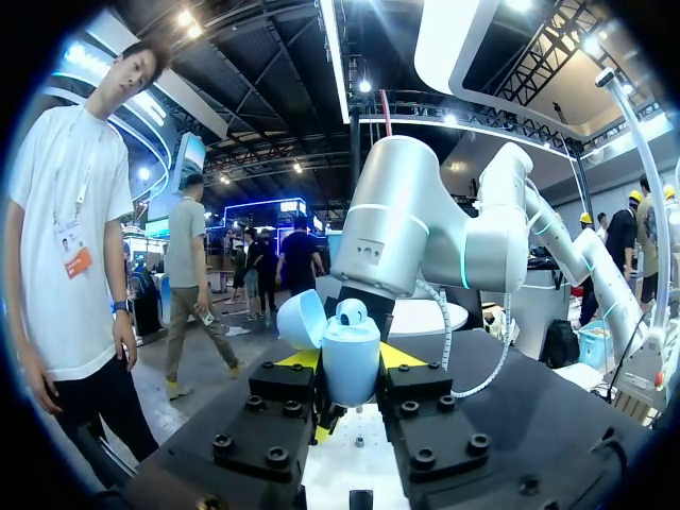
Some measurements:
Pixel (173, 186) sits 7.5 feet from the camera.
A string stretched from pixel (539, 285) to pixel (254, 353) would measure 8.9 feet.
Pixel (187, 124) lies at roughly 8.0 feet from the camera.
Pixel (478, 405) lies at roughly 0.9 feet from the camera.
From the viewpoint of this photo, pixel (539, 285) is 4.7 feet away.
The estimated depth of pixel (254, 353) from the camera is 6.2 feet.
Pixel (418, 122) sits 9.3 feet from the camera.
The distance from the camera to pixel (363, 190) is 0.8 feet.
